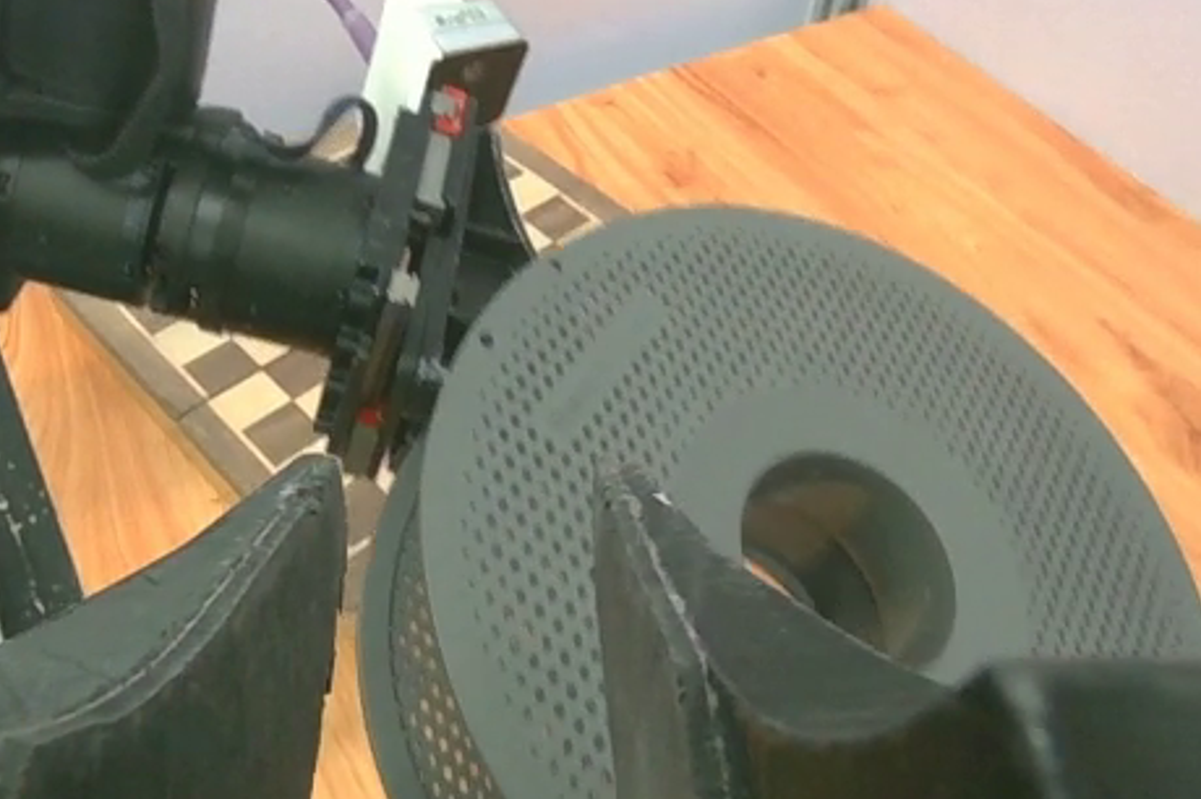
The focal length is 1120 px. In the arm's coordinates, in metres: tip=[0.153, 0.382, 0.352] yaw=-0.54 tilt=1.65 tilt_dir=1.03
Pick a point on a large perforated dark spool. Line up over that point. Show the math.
Large perforated dark spool: at (719, 343)
Going straight down, the gripper lands at: (470, 733)
Error right in the image ≈ 0.057 m
Error up in the image ≈ 0.098 m
Image right, in the arm's axes = (cos(yaw), sin(yaw)) = (cos(-0.54), sin(-0.54)) = (0.858, -0.514)
Image up, in the arm's axes = (-sin(yaw), cos(yaw)) = (0.514, 0.858)
Move = error right × image right + error up × image up = 0.057 × (0.858, -0.514) + 0.098 × (0.514, 0.858) = (0.099, 0.055) m
Goal = tip + move = (0.153, 0.382) + (0.099, 0.055) = (0.252, 0.437) m
Length of the move = √(0.099² + 0.055²) = 0.113 m
Lined up already (within 0.02 m)? 0.113 ≥ 0.02, so no
